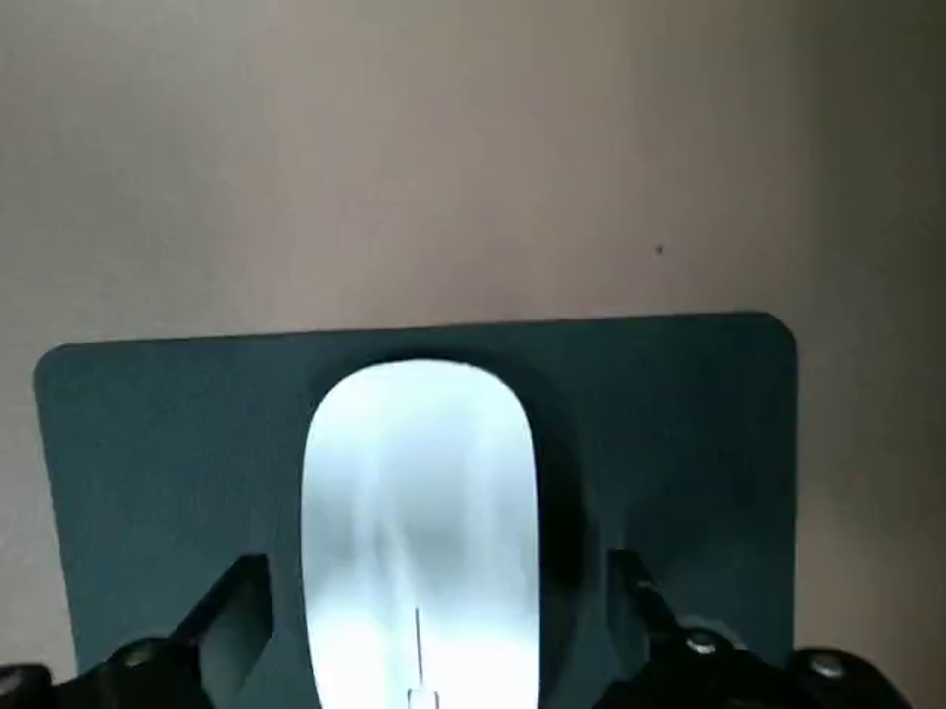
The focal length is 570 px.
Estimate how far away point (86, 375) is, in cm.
16.2
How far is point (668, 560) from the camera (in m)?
0.155
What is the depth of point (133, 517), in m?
0.166
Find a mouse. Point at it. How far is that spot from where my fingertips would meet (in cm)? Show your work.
Where the fingertips would meet: pixel (443, 557), depth: about 15.6 cm
Mouse: pixel (419, 502), depth: about 14.0 cm
Forward = object depth - fingertip depth = 14.0 - 15.6 = -1.6 cm
Right of the fingertips: about -0.5 cm
Down from the fingertips: about -1.9 cm
Straight-line distance = sqrt(forward^2 + right^2 + down^2) = sqrt((-1.6)^2 + (-0.5)^2 + (-1.9)^2) = 2.5 cm
